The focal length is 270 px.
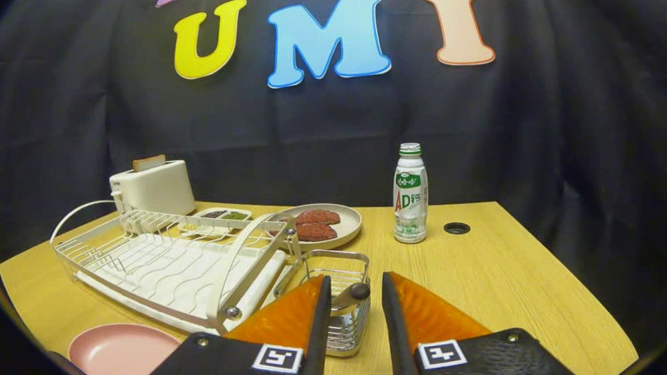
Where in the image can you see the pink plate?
[120, 354]

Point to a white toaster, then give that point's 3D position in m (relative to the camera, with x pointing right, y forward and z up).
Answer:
[153, 187], at (-0.439, 0.554, -0.007)

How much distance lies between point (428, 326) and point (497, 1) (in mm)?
867

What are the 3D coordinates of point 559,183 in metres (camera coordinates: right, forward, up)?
(0.636, 0.573, -0.001)

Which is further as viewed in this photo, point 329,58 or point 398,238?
point 329,58

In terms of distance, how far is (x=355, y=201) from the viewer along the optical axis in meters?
0.720

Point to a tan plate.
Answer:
(350,225)

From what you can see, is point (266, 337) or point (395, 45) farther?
point (395, 45)

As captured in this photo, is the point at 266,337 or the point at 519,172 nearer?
the point at 266,337

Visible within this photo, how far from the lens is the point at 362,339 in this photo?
240mm

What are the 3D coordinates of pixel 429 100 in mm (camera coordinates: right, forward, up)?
(234, 604, 245)

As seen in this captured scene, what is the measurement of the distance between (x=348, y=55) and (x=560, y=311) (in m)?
0.733

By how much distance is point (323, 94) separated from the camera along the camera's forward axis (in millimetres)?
666

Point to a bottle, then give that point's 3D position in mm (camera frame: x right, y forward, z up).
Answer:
[410, 193], at (125, 432, -13)

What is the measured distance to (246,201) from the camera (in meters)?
0.806

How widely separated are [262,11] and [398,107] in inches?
21.44

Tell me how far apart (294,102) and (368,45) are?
0.858 feet

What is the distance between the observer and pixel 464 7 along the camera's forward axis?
0.506 meters

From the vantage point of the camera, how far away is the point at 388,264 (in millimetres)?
401

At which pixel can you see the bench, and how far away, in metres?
[520,284], 0.273 metres

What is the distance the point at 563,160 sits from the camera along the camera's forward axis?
551 millimetres

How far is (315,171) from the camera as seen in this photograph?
0.728 m

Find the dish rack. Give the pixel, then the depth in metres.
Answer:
(164,263), 0.399 metres
